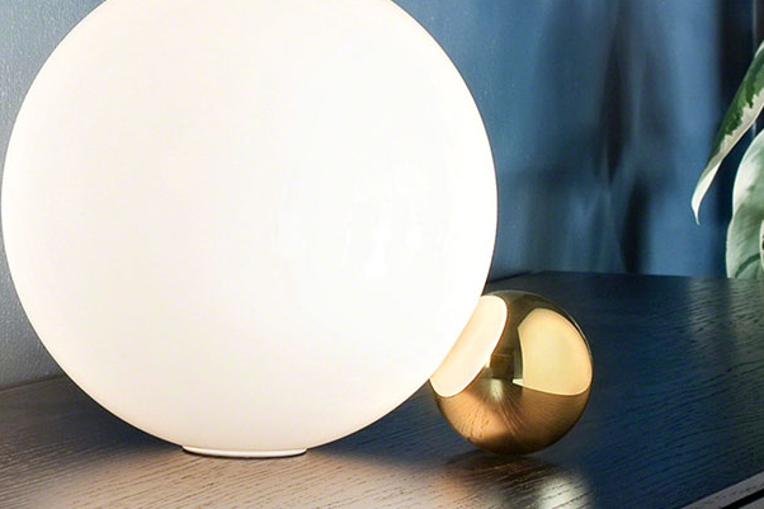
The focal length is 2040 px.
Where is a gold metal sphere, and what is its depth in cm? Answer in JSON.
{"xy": [514, 376], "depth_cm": 101.2}
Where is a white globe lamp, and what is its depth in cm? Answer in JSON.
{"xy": [249, 207], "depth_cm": 93.8}
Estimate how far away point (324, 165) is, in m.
0.943
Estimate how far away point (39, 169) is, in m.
0.958
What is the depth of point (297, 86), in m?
0.946
